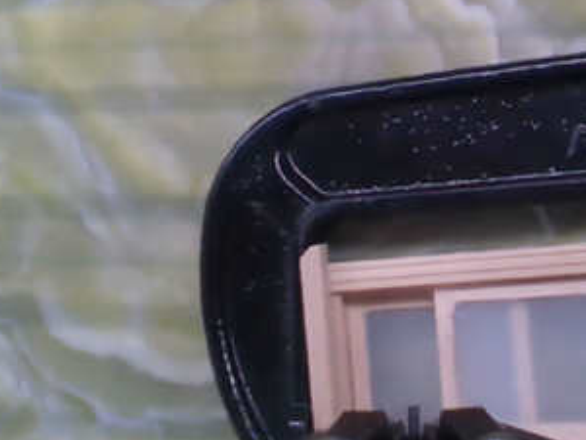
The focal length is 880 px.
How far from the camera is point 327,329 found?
0.919ft

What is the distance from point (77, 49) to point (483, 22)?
155 millimetres

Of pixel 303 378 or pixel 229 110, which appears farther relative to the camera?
pixel 229 110

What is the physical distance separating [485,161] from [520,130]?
15 millimetres

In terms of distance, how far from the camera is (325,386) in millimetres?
280

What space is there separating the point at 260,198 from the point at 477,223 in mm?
73

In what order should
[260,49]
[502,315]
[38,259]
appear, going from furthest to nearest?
[38,259] → [260,49] → [502,315]

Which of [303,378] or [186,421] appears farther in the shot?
[186,421]

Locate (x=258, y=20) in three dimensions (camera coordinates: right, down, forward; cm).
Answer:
(-1.2, -7.1, 31.9)

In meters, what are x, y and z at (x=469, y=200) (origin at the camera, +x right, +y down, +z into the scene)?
(0.056, -0.006, 0.277)

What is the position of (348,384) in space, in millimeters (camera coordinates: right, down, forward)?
(18, 52, 285)

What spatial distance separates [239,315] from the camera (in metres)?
0.305

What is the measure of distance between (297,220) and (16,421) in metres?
0.143

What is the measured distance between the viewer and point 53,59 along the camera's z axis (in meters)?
0.351

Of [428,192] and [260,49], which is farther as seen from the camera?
[260,49]

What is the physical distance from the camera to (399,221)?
0.297 metres

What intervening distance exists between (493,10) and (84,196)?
0.547 ft

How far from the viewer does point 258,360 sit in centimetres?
30.1

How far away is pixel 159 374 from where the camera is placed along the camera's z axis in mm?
336

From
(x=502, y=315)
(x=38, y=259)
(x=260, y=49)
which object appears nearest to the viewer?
(x=502, y=315)

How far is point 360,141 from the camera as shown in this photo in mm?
293

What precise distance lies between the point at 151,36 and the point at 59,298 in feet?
0.341

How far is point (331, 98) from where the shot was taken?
0.976 feet
